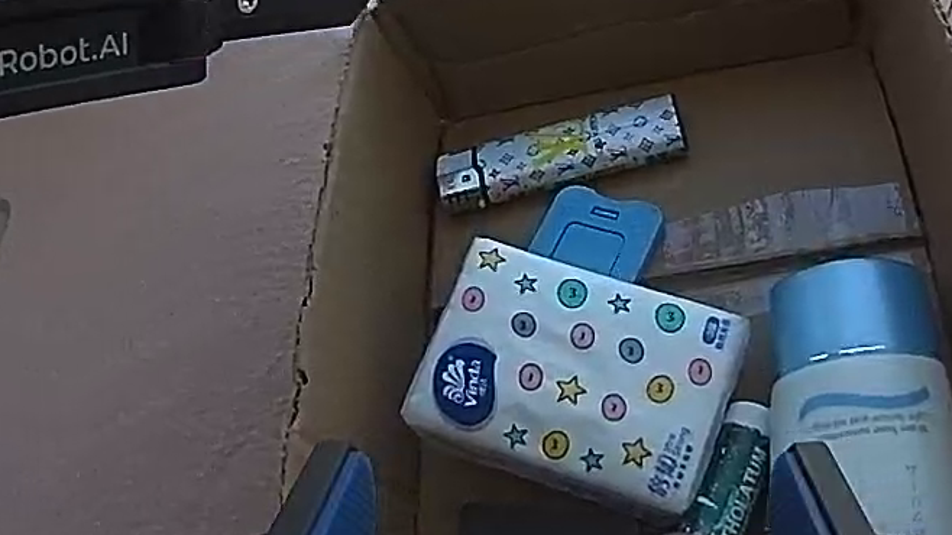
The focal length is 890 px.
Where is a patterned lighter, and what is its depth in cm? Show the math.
Pixel: (563, 153)
Opposite edges: (436, 187), (680, 123)
Span in the image = sqrt((680 - 436)^2 + (187 - 123)^2) = 252 px
Real span ≈ 8.1 cm
Depth = focal length * real span / span in the image = 890 * 8.1 / 252 = 28.6 cm
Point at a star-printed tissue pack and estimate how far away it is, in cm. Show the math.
Pixel: (578, 369)
Opposite edges: (435, 332), (719, 422)
Span in the image = sqrt((719 - 435)^2 + (422 - 332)^2) = 298 px
Real span ≈ 7.4 cm
Depth = focal length * real span / span in the image = 890 * 7.4 / 298 = 22.1 cm
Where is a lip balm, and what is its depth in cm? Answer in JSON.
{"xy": [715, 529], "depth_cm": 20.2}
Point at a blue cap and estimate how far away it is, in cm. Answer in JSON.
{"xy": [852, 313], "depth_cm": 21.2}
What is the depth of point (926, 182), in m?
0.240
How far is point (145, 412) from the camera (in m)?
0.300
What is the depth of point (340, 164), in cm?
24.8
